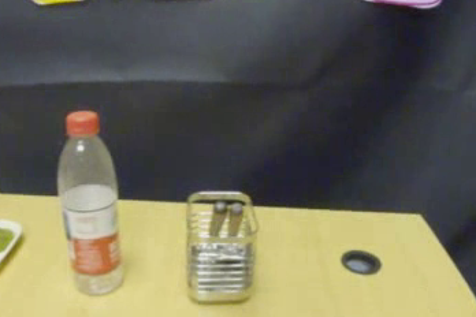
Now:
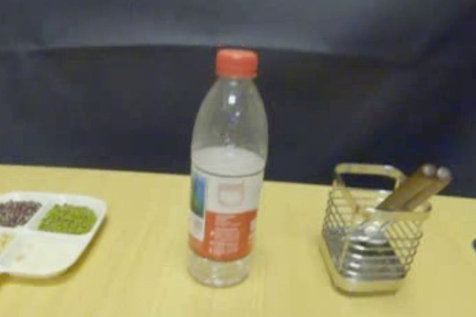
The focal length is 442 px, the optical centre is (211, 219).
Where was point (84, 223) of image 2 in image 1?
[2, 243]
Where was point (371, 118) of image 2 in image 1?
[267, 139]
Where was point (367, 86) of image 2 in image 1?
[265, 109]
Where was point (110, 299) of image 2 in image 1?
[12, 304]
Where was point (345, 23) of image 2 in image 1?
[241, 52]
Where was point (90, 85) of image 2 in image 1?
[22, 119]
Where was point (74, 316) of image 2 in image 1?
out of view
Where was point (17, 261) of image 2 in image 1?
out of view
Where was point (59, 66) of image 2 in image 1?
out of view
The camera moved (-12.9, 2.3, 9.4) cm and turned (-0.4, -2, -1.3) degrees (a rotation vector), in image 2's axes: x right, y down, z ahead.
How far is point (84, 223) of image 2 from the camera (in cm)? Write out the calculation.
Same point in image 1: (2, 243)
Lens distortion: too large to triangulate
Depth by eye ≈ 48.1 cm
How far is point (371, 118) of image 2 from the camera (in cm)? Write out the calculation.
Same point in image 1: (267, 139)
Lens distortion: too large to triangulate
Depth by eye ≈ 69.6 cm
